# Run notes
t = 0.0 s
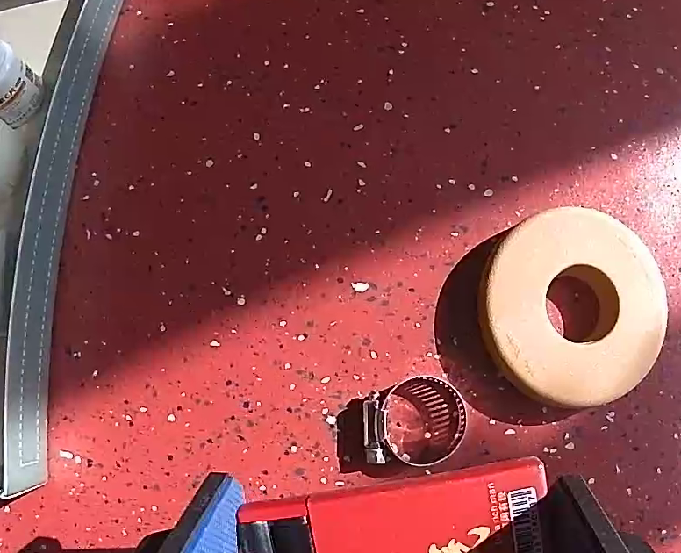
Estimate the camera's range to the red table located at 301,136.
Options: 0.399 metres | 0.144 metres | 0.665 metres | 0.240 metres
0.240 metres

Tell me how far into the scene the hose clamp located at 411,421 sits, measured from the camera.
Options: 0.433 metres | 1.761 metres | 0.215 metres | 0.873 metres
0.215 metres

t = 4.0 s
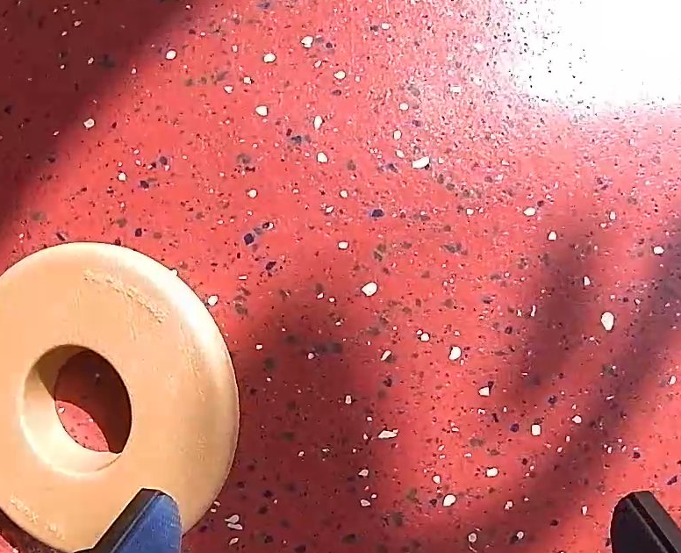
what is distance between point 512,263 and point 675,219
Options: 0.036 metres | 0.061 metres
0.061 metres

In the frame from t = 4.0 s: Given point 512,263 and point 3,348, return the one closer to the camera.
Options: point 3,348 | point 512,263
point 3,348

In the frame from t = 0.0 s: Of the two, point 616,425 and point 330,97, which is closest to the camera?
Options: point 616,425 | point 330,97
point 616,425

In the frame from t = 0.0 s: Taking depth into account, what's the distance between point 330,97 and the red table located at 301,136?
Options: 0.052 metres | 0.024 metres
0.024 metres

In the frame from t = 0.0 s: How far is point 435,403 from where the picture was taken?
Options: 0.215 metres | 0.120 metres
0.215 metres

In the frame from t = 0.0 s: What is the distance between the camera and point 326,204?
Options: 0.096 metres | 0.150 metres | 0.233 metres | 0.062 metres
0.233 metres

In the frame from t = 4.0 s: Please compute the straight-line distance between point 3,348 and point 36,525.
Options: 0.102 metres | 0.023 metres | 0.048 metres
0.048 metres

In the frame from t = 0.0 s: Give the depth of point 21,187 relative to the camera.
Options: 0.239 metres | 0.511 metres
0.239 metres

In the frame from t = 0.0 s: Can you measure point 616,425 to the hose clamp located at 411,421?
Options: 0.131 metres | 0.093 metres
0.093 metres

